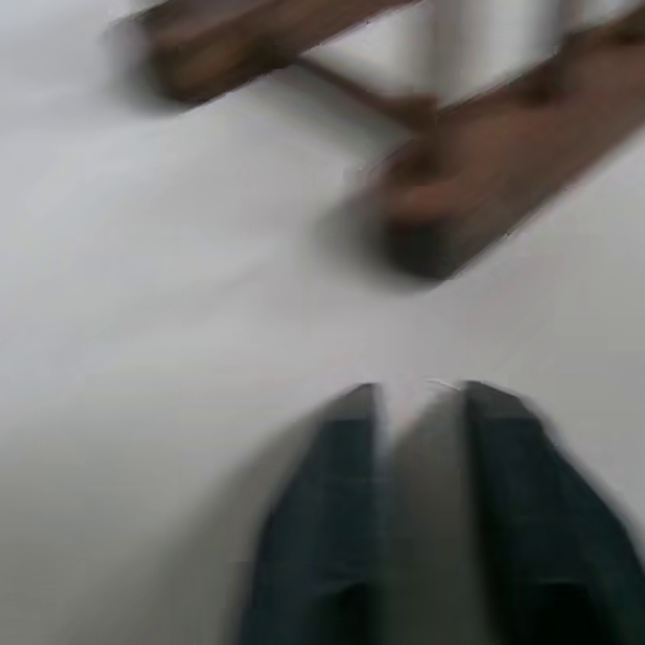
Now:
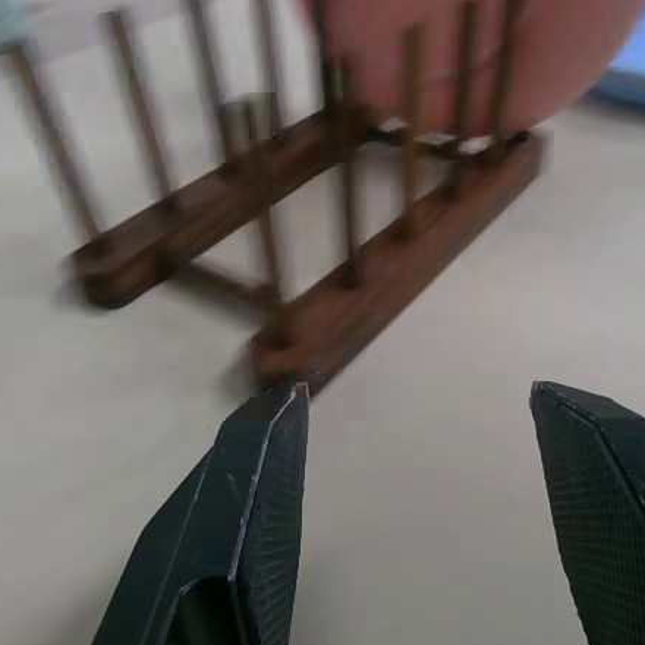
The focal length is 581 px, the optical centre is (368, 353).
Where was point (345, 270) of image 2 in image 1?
[543, 74]
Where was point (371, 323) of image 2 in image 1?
[563, 166]
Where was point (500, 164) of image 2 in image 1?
out of view
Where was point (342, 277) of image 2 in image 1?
[530, 85]
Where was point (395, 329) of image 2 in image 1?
[593, 184]
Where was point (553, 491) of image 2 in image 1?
on the gripper
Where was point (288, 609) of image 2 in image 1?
on the gripper
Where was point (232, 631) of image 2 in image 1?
on the gripper
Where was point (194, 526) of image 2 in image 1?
on the gripper
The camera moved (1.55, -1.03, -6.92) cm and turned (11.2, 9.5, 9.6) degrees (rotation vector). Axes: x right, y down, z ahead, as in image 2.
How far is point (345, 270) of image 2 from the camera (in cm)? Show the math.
Match in image 1: (543, 74)
Lens distortion: small
With the camera's turn undone = (543, 74) rotated by (-11.2, -9.5, -9.6) degrees = (399, 194)
Parallax in y = 194 - 270 = -76 px
Pixels from centre = 194 - 353 = -159 px
Depth = (focal length * move down - pixels from centre * move ahead) / parallax = (581 * (-1.03) - (-159) * (-6.92)) / (-76) = (-598.43 - 1100.28) / (-76) = -1698.71 / (-76) = 22.4 cm
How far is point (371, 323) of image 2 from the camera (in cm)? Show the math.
Match in image 1: (563, 166)
Lens distortion: small
With the camera's turn undone = (563, 166) rotated by (-11.2, -9.5, -9.6) degrees = (433, 270)
Parallax in x = 433 - 371 = 62 px
Pixels from centre = 433 - 368 = 65 px
Depth = (focal length * move right - pixels from centre * move ahead) / parallax = (581 * 1.55 - 65 * (-6.92)) / 62 = (900.55 - (-449.8)) / 62 = 1350.35 / 62 = 21.8 cm
